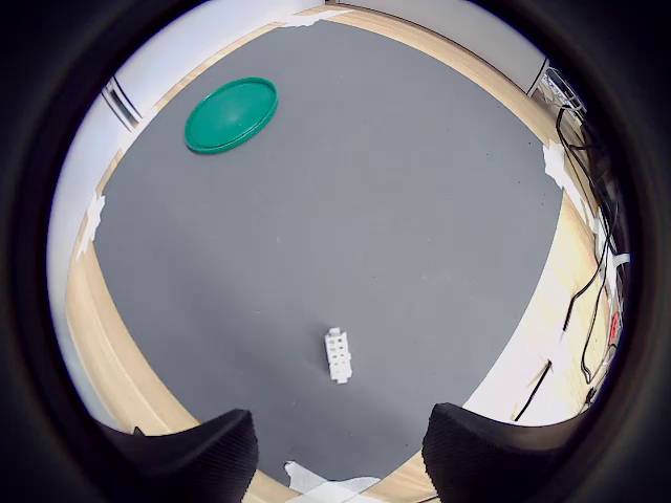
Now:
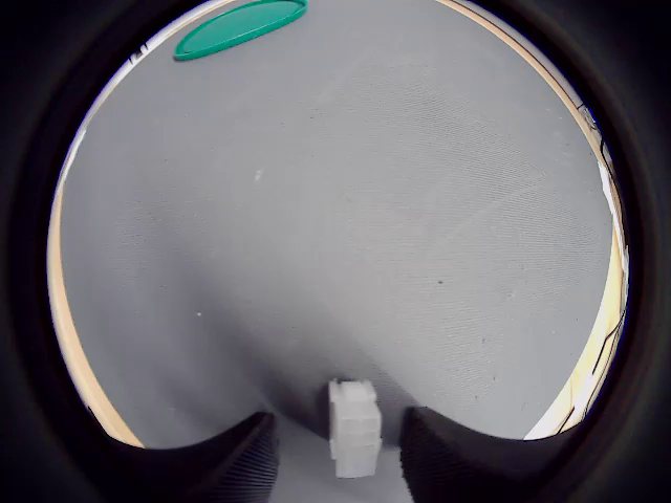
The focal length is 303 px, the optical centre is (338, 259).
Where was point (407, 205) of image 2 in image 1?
[351, 243]
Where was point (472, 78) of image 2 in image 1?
[393, 140]
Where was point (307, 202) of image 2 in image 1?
[304, 250]
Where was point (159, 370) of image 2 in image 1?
[234, 350]
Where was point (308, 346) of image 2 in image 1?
[315, 316]
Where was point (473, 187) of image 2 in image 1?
[388, 223]
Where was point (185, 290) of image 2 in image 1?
[249, 301]
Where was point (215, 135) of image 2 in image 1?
[249, 219]
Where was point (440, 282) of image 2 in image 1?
[374, 277]
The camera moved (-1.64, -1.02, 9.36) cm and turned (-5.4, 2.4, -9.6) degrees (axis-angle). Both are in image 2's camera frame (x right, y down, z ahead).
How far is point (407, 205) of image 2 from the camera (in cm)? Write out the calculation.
Same point in image 1: (351, 243)
Lens distortion: small
With the camera's turn undone = (351, 243) rotated by (5.4, -2.4, 9.6) degrees = (343, 216)
Disparity in x = 343 − 407 = -64 px
Pixels from centre = 343 − 338 = 5 px
Depth = (focal length × move right − pixels from centre × move ahead) / disparity = (303 × (-1.64) − 5 × 9.36) / (-64) = (-496.92 − 46.8) / (-64) = -543.72 / (-64) = 8.5 cm
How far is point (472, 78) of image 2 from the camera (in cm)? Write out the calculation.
Same point in image 1: (393, 140)
Lens distortion: too large to triangulate
Depth ≈ 9.1 cm
